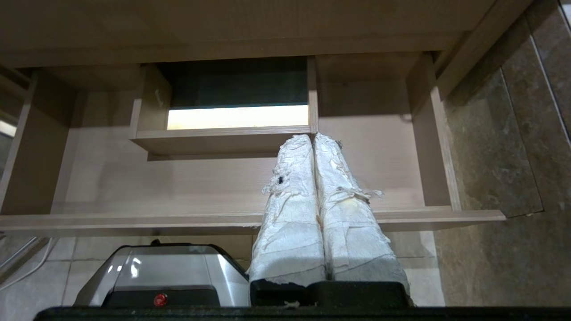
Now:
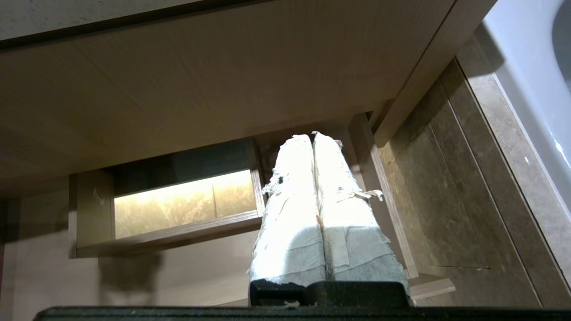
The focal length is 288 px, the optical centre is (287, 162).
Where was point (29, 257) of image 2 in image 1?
[87, 144]
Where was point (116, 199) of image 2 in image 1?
[171, 110]
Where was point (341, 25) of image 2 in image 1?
out of view
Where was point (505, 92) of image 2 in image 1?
out of view
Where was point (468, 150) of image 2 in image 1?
[545, 84]
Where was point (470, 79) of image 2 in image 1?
[564, 5]
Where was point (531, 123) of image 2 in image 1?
out of view
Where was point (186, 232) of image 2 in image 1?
[239, 134]
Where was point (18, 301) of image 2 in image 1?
[73, 179]
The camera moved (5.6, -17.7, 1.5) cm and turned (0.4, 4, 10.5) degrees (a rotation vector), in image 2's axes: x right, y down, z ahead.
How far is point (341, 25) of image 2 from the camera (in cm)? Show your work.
In image 1: out of view, so can't triangulate
Depth ~ 32.4 cm
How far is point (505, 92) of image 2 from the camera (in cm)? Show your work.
In image 1: out of view, so can't triangulate
Depth ~ 43.9 cm
